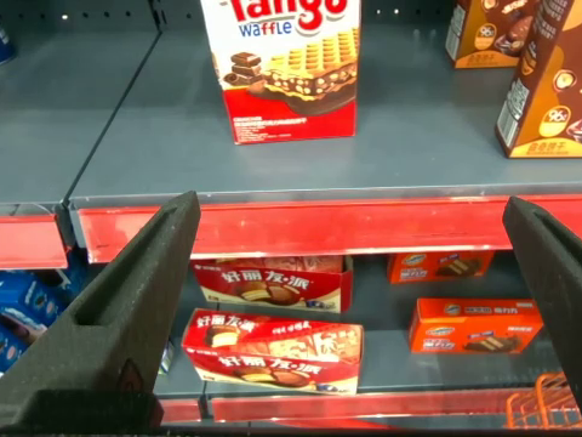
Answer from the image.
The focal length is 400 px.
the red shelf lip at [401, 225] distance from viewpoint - 10.8 inches
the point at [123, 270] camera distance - 3.6 inches
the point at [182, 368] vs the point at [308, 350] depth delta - 4.1 inches
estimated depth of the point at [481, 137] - 11.9 inches
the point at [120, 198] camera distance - 11.2 inches
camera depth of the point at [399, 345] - 24.0 inches
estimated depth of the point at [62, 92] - 15.1 inches
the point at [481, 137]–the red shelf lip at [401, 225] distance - 4.1 inches
